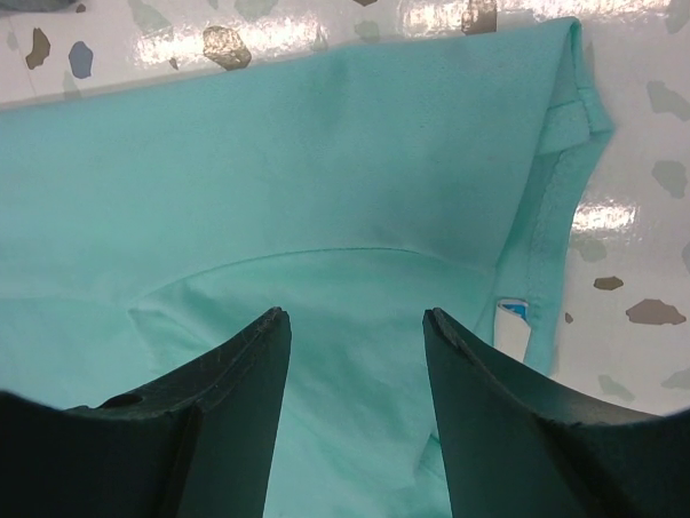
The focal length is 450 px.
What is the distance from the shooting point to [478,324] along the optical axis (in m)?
0.20

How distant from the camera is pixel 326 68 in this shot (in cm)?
17.1

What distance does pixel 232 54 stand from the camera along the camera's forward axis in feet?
0.59

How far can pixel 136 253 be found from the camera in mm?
231

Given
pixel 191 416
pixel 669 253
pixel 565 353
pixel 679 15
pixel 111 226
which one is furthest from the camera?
pixel 111 226

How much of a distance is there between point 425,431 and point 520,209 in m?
0.12

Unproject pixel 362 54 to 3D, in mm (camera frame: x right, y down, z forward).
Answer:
(6, -75, 166)

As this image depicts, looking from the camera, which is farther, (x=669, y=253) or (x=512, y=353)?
(x=512, y=353)

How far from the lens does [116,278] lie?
0.790ft

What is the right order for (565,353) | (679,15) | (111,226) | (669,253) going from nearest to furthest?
(679,15)
(669,253)
(565,353)
(111,226)

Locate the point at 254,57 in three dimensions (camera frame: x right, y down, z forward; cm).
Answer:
(-3.5, -7.9, 17.7)

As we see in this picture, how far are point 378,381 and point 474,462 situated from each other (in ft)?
0.45

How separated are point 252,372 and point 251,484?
0.03m

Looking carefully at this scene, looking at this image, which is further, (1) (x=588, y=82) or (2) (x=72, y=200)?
(2) (x=72, y=200)

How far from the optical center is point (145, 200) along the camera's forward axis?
217 mm

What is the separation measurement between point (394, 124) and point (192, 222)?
10.6 centimetres

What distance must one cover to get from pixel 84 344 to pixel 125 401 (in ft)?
0.77

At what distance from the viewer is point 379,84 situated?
0.17 meters

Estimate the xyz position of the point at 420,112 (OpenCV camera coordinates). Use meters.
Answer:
(0.028, -0.055, 0.168)

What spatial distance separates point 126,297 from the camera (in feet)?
0.80

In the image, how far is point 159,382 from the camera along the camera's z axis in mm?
86

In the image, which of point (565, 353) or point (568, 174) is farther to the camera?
point (565, 353)

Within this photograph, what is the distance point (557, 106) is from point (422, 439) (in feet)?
0.53
